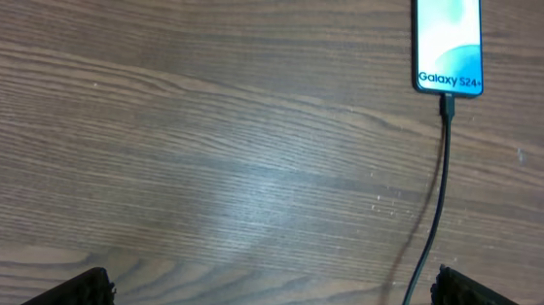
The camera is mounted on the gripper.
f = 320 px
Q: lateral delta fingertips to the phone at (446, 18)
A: right 189 millimeters
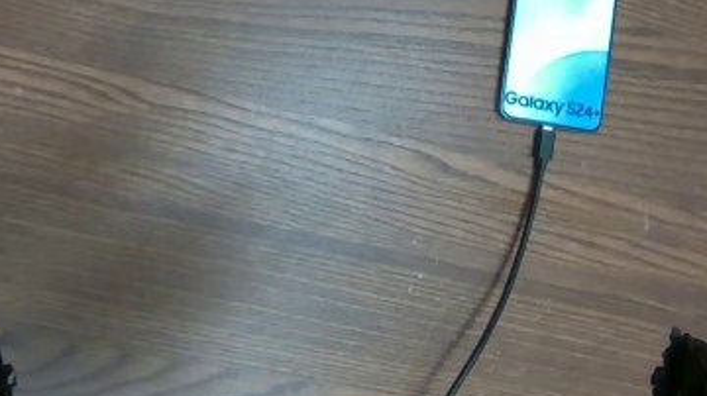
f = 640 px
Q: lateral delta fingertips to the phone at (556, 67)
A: right 162 millimeters
